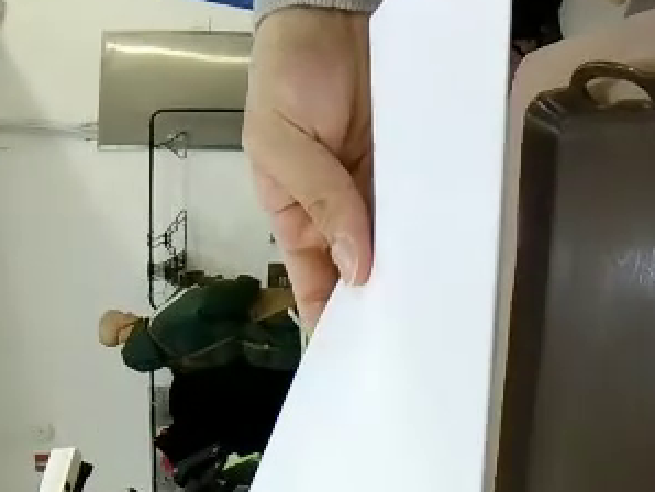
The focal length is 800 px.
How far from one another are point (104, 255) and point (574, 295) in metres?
3.914

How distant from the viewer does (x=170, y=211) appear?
14.101 feet

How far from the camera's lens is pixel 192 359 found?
3.526 meters

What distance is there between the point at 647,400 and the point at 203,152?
155.31 inches

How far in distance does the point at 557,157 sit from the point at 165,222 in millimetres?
3784

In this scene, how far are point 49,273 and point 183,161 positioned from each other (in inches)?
38.04

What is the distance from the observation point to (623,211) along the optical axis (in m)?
0.542

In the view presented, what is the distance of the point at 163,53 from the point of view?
13.708 feet

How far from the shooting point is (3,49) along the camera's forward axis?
4111 millimetres

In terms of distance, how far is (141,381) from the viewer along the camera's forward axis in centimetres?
436.6

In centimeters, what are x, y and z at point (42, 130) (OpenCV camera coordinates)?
(-155.3, -66.9, 417.0)

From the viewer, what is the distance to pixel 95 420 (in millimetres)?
4365

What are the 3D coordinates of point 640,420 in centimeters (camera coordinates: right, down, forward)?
(21.4, 11.4, 50.3)

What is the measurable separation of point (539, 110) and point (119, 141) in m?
3.800

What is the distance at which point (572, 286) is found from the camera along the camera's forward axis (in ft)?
2.051

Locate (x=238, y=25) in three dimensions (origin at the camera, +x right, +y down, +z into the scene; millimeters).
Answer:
(-481, -1211, 4214)

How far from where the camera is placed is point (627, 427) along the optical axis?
0.519 m

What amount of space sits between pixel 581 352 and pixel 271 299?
302.1 cm
